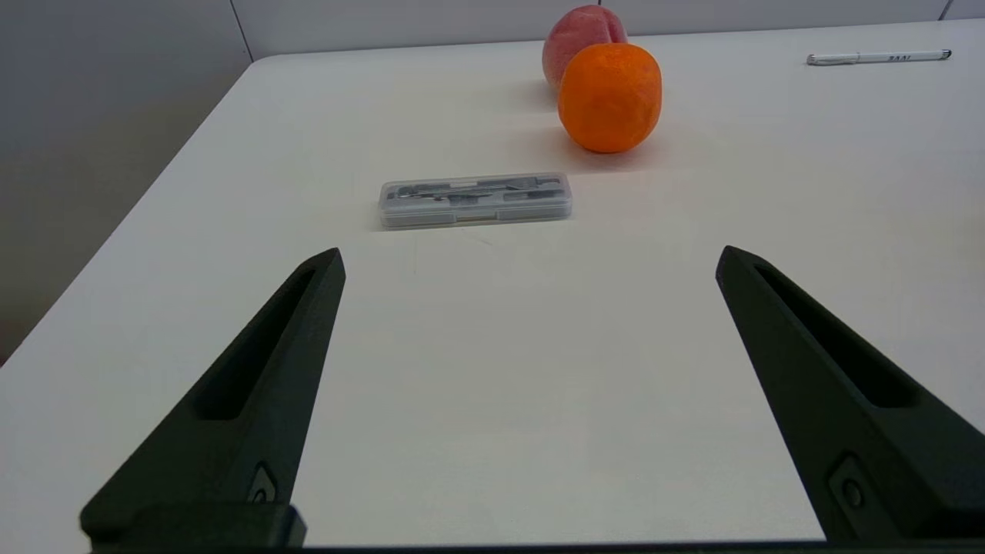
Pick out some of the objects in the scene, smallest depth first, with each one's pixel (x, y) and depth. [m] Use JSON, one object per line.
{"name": "clear plastic case", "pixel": [545, 195], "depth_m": 0.326}
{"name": "orange fruit", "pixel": [609, 100], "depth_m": 0.343}
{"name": "pink peach", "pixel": [582, 27], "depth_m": 0.407}

